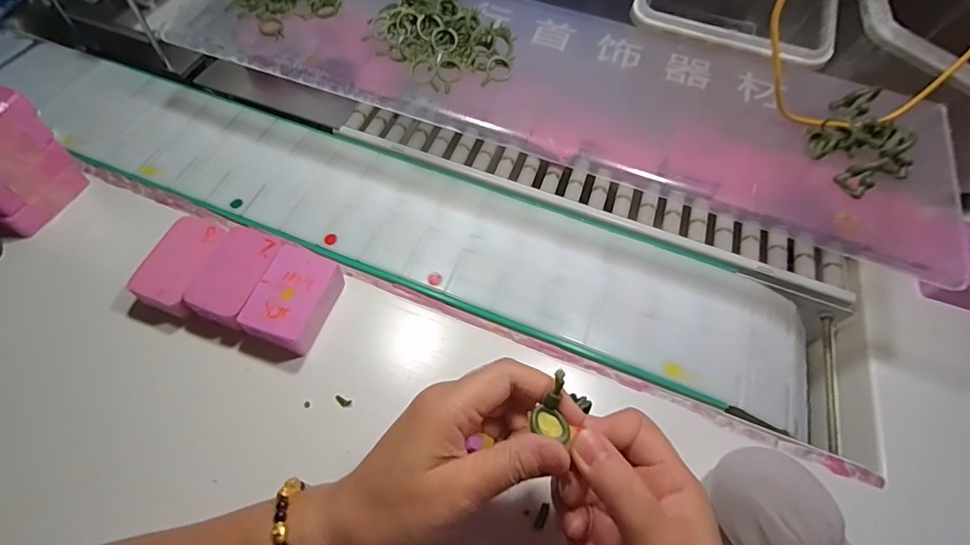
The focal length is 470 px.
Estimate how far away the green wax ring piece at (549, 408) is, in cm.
23.2
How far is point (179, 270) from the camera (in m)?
0.351
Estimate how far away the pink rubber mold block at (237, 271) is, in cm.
35.9
